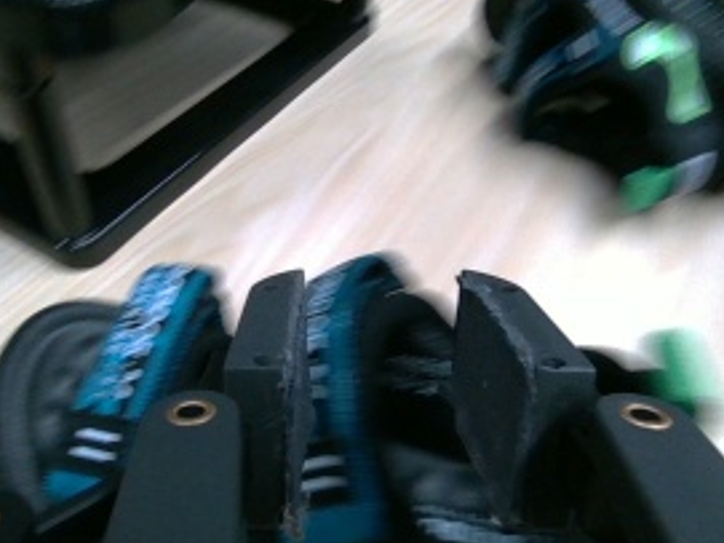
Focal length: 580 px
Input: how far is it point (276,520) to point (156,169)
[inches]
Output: My estimate is 8.5 in.
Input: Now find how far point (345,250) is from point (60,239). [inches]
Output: Somewhere around 4.6 in.
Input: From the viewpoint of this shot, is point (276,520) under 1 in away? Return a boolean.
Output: False
